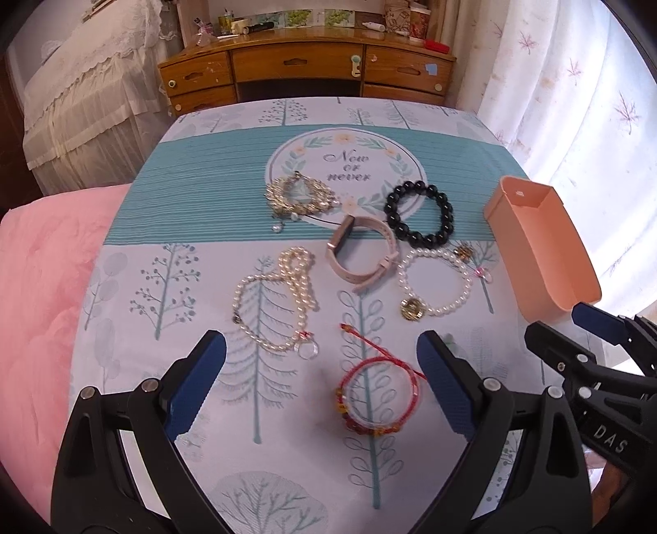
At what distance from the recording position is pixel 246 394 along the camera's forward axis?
0.557 ft

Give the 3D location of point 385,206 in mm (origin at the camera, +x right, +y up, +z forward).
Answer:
(66, 54, 256)

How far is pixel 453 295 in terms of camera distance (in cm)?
21.3

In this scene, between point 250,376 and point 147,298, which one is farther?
point 147,298

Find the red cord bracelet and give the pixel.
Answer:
[378,396]

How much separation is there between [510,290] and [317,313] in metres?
0.20

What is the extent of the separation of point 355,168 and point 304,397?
10.40 inches

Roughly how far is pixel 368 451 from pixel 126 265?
309mm

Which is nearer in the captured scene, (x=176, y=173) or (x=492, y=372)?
(x=492, y=372)

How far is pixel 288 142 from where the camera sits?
0.34 metres

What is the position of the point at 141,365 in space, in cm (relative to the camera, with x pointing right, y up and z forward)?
(-16.7, -9.9, 17.4)

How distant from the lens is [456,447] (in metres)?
0.14

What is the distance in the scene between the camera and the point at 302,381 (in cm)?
17.7

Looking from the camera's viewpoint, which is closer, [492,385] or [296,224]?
[492,385]

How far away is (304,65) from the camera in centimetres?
73.3

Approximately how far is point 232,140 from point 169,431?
39.3 centimetres

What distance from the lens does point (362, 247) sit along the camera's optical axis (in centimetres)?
24.1

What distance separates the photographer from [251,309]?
208mm
